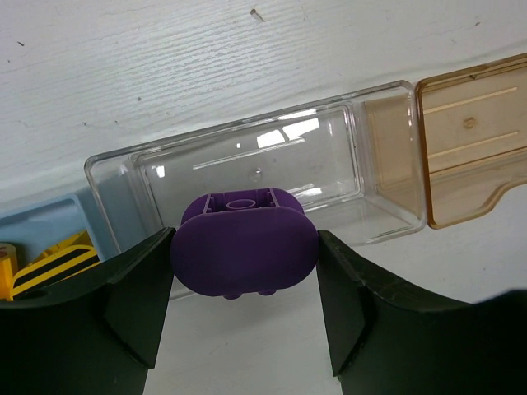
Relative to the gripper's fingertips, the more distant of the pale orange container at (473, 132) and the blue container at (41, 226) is the pale orange container.
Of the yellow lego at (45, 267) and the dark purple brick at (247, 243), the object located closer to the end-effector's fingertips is the dark purple brick.
